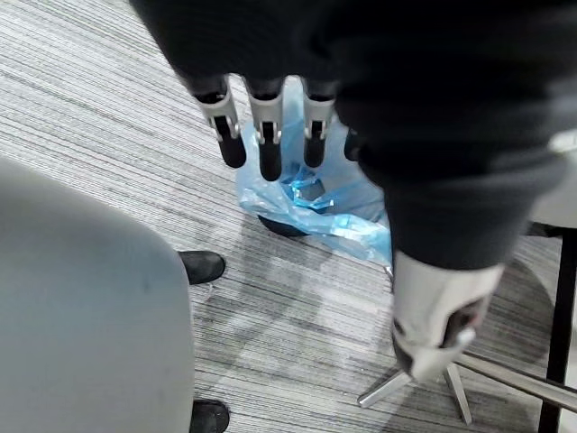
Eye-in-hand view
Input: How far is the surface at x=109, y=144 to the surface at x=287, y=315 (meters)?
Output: Looks like 0.487 m.
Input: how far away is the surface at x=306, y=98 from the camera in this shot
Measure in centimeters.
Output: 13.5 cm from the camera.
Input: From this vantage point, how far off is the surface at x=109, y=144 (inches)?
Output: Its depth is about 20.2 in.
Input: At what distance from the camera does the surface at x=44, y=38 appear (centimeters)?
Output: It's 49.9 cm away.
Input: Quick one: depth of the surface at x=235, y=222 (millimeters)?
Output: 570 mm.
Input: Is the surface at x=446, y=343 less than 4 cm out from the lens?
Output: Nope
